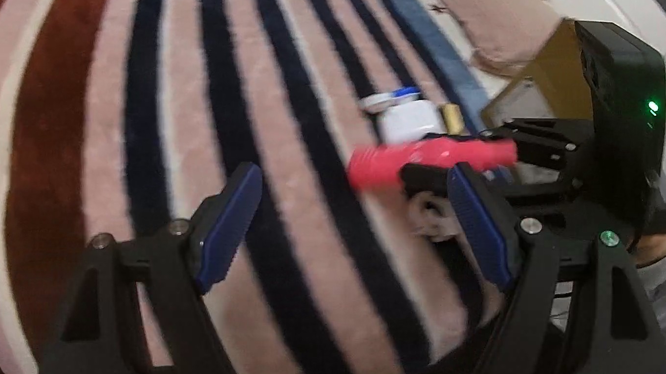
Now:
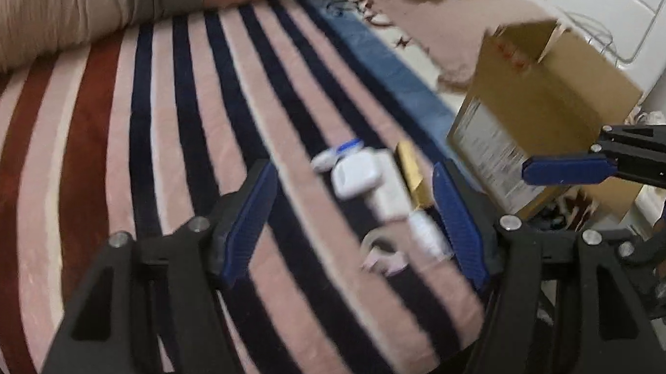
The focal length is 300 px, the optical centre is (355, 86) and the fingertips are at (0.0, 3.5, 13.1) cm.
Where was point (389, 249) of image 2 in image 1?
[438, 214]
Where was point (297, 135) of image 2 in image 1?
[343, 67]
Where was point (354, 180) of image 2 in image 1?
[411, 128]
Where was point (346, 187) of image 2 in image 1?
[402, 133]
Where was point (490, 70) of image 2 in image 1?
[559, 54]
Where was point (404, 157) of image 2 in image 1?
[450, 119]
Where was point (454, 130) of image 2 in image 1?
[493, 105]
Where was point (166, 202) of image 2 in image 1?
[174, 117]
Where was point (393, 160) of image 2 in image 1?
[441, 119]
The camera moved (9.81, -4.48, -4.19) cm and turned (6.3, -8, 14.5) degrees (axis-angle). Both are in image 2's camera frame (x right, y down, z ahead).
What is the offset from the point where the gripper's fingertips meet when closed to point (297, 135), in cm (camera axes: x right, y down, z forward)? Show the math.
Same point in image 1: (343, 67)
Lens distortion: small
With the camera's turn undone = (343, 67) rotated by (-6.3, 8, -14.5) degrees = (384, 98)
Parallax in x = 384 − 297 = 87 px
Pixels from centre = 384 − 355 = 29 px
Depth = (focal length × move right − pixels from centre × move ahead) / parallax = (300 × 9.81 − 29 × (-4.19)) / 87 = (2943 − (-121.51)) / 87 = 3064.51 / 87 = 35.2 cm
Right of the camera ≈ -7.0 cm
Down from the camera ≈ 5.9 cm
From the fingertips = (right, down, depth) − fingertips = (-7.0, 5.9, 35.2) − (0.0, 3.5, 13.1) = (-7.0, 2.4, 22.1) cm
Would closing now pinch that exact spot? no
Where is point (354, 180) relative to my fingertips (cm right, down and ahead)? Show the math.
Same point in image 1: (411, 128)
Lens distortion: small
With the camera's turn undone = (411, 128) rotated by (-6.3, 8, -14.5) degrees = (471, 142)
Parallax in x = 471 − 354 = 117 px
Pixels from centre = 471 − 355 = 116 px
Depth = (focal length × move right − pixels from centre × move ahead) / parallax = (300 × 9.81 − 116 × (-4.19)) / 117 = (2943 − (-486.04)) / 117 = 3429.04 / 117 = 29.3 cm
Right of the camera ≈ -0.1 cm
Down from the camera ≈ 9.6 cm
From the fingertips = (right, down, depth) − fingertips = (-0.1, 9.6, 29.3) − (0.0, 3.5, 13.1) = (-0.1, 6.1, 16.2) cm
Would closing now pinch that exact spot? no
